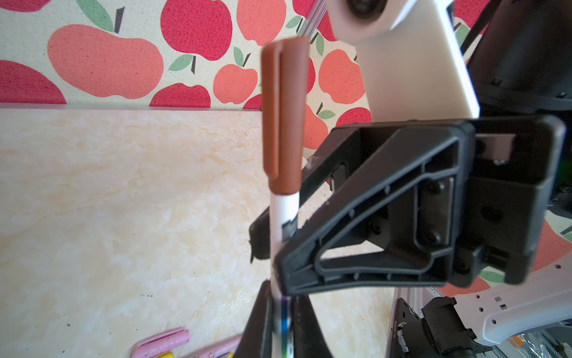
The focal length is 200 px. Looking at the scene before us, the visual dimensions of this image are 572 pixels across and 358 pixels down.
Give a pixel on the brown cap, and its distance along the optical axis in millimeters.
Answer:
[283, 118], 56 millimeters

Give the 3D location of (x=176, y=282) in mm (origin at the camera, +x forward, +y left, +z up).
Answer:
(288, 151, -144)

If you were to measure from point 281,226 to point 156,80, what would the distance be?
574mm

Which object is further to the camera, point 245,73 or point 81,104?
point 245,73

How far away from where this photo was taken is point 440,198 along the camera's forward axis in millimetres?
80

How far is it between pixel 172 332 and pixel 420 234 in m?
0.30

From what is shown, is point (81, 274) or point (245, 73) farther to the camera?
point (245, 73)

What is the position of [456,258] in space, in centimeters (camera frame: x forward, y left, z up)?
(8.7, -7.6, -3.4)

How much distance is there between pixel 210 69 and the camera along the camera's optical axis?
1.893 ft

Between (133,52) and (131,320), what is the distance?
0.46 m

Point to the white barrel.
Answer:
(283, 214)

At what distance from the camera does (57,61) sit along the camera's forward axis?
35.2cm

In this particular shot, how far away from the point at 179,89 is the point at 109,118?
0.20 meters

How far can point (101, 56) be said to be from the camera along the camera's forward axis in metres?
0.39

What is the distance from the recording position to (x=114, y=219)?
0.975 feet

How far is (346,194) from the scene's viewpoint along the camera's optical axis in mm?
73

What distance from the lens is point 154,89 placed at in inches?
19.71

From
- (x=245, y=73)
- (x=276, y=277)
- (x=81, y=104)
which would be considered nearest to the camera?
(x=276, y=277)

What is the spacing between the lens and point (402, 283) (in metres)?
0.08
